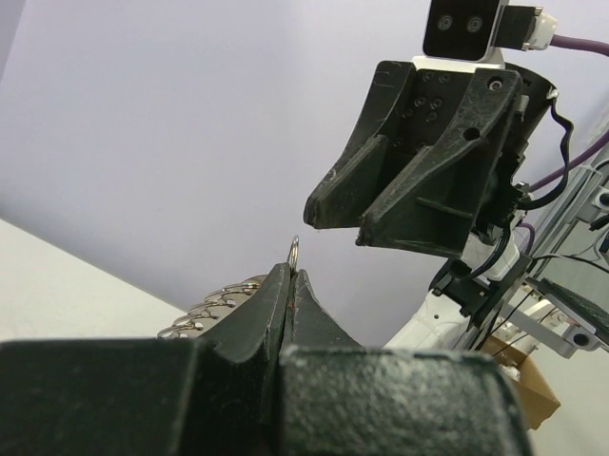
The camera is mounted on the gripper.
Operator: So how far away from us is the spot at x=383, y=259 in this picture, in mm?
Robot: roughly 754 mm
Operator: So how far away from us is the spot at x=219, y=267 in this picture, in mm?
Robot: roughly 767 mm
Operator: So how far away from us is the spot at x=606, y=185 in this picture, in mm?
Robot: roughly 644 mm
Operator: So how far away from us is the spot at x=439, y=142 in this picture, in mm?
Robot: roughly 189 mm
Operator: So how far away from us is the spot at x=152, y=67 in this picture, in mm?
Robot: roughly 679 mm
Operator: So how far away from us is the spot at x=61, y=345 in this picture, in mm?
Robot: roughly 34 mm
